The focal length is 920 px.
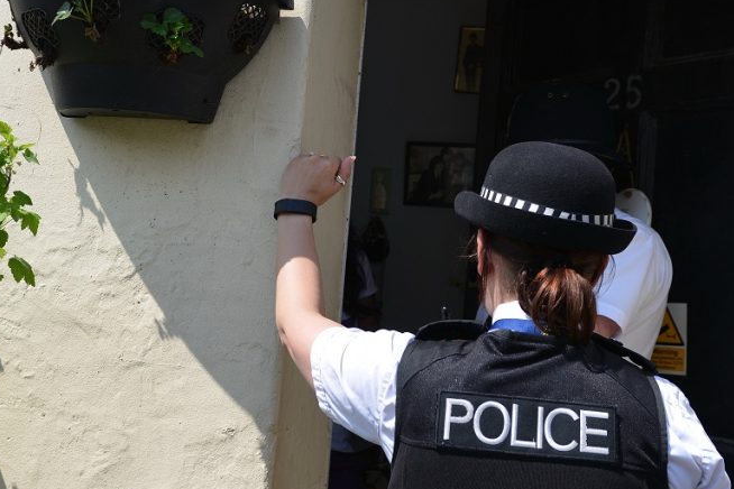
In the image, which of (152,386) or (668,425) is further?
(152,386)

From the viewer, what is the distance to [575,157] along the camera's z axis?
146 cm

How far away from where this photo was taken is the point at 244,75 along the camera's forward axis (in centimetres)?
203

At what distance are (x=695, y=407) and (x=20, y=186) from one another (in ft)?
6.05

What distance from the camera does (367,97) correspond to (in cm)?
425

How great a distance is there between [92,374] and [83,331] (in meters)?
0.10

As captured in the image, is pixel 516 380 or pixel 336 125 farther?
pixel 336 125

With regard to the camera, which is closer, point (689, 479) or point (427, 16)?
point (689, 479)

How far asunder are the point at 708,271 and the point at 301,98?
50.7 inches

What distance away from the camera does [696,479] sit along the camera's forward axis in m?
1.33

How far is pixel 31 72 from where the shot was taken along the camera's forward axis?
215cm

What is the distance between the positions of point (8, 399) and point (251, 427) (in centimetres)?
57

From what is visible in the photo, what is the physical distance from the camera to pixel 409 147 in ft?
13.6

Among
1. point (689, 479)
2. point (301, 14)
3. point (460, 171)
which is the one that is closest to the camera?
point (689, 479)

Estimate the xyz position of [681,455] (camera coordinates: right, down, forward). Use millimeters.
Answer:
(452, 303, 1309)

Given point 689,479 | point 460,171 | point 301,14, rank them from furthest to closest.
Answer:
point 460,171 → point 301,14 → point 689,479

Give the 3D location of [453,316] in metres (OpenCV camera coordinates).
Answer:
(0.40, 0.33, 4.20)

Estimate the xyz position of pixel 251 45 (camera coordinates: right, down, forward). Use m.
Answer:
(-0.24, -0.42, 1.94)

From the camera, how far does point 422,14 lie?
425cm

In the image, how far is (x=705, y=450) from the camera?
132 cm

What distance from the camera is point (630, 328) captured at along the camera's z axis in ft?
7.14

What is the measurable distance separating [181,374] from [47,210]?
49cm

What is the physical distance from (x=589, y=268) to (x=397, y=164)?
108 inches
